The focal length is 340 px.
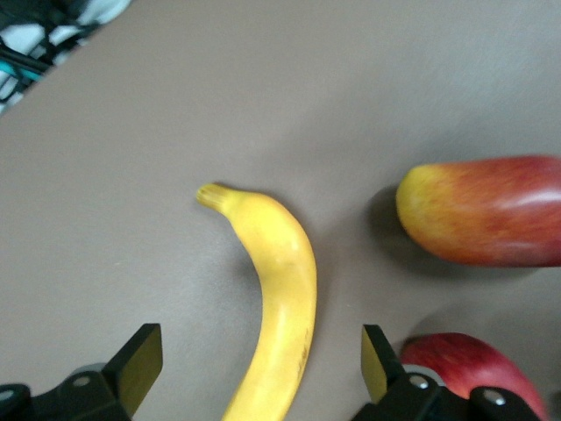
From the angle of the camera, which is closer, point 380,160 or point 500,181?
point 500,181

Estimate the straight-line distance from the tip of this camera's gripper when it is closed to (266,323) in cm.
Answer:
4.2

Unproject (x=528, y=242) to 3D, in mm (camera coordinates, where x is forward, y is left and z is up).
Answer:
(173, -126, -15)

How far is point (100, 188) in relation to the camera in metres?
0.250

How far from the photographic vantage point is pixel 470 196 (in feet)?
0.587

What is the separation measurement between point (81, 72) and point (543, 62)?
0.322m

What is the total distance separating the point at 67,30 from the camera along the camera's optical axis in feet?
0.825

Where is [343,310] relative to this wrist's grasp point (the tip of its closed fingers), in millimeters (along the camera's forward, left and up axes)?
(71, -52, -4)

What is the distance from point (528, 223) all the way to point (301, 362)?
0.479ft

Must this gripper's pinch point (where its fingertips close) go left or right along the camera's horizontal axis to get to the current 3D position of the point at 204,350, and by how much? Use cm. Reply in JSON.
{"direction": "left", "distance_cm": 4.6}

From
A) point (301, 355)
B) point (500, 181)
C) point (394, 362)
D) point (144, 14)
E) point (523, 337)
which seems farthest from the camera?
point (144, 14)

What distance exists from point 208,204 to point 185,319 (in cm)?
8.7

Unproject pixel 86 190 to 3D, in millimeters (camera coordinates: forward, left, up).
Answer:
(251, 146, 17)

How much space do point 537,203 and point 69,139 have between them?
303 millimetres

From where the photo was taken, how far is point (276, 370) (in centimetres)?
20.3

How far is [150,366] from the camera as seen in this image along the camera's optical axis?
13.9 cm

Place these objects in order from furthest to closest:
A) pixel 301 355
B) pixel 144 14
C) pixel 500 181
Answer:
pixel 144 14, pixel 301 355, pixel 500 181

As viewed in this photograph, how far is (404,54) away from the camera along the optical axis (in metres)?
0.229

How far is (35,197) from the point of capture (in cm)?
25.4

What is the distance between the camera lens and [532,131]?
0.222 meters

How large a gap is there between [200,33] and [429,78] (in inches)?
6.41

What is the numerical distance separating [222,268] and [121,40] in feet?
0.599

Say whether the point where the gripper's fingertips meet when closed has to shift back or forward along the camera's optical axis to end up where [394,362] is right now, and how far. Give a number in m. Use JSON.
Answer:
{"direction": "back", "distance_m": 0.047}

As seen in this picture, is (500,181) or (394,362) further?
(500,181)

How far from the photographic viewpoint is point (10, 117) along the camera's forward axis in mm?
256

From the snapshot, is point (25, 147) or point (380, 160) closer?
point (380, 160)

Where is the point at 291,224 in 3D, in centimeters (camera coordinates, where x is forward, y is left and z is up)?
(21.0, -0.5, -0.7)
